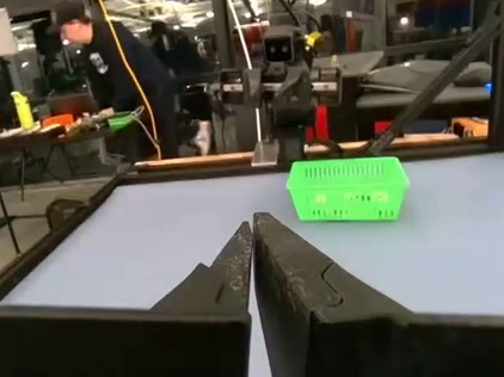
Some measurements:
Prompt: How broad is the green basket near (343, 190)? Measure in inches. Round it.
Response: Best guess: 6 in.

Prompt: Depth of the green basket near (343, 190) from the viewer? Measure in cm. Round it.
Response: The green basket near (343, 190) sits about 50 cm away.

